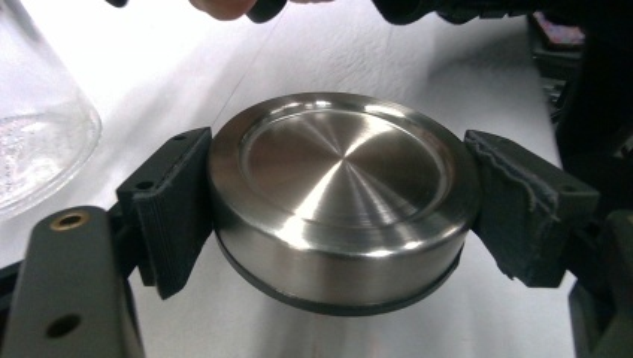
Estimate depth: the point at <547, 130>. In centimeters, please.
~19.4cm
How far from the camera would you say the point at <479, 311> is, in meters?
~0.133m
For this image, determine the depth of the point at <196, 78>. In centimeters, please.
~22.2cm
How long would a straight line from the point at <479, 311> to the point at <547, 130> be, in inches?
~5.0in
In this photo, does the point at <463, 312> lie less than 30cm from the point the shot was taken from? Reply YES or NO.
YES
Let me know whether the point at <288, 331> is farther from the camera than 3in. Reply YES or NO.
YES
